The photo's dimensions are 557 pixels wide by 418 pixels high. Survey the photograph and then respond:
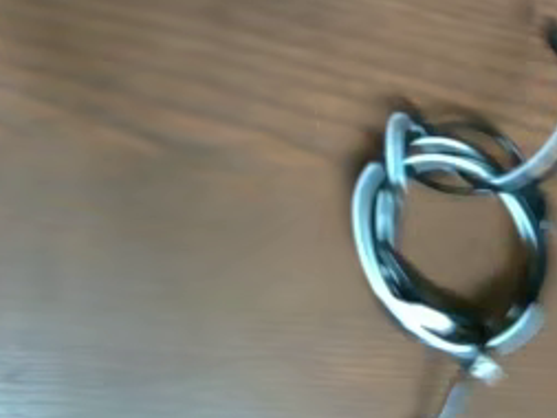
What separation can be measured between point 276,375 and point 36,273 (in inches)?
4.98

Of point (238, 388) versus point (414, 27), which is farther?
point (414, 27)

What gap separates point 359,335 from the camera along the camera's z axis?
37.3cm

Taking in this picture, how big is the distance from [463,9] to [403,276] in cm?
15.2

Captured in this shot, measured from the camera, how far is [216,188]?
353 millimetres

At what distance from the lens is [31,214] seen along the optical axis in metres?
0.33

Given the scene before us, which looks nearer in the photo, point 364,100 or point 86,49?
point 86,49

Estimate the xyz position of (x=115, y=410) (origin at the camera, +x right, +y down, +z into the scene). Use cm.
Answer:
(-7.7, 9.4, 33.7)

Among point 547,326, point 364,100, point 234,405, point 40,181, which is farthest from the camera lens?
point 547,326

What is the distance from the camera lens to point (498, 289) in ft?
1.30

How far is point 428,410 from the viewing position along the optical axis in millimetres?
384

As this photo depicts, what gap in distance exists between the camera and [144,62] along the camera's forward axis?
343 mm

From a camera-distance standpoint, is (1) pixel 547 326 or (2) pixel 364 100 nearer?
(2) pixel 364 100

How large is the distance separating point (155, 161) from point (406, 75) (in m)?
0.14

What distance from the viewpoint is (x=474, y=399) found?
392 millimetres

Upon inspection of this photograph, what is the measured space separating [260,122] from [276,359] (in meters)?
0.12

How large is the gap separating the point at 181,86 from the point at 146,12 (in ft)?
0.13

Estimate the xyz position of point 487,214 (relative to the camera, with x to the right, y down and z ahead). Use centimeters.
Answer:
(11.4, 0.3, 39.6)

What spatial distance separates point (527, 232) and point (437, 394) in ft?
0.33

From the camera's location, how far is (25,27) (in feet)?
1.07

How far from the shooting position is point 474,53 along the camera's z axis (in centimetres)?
39.7

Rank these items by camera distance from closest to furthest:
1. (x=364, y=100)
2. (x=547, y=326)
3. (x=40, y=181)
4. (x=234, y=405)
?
(x=40, y=181)
(x=234, y=405)
(x=364, y=100)
(x=547, y=326)

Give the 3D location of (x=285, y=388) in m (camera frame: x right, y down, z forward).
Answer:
(0.003, 0.089, 0.361)
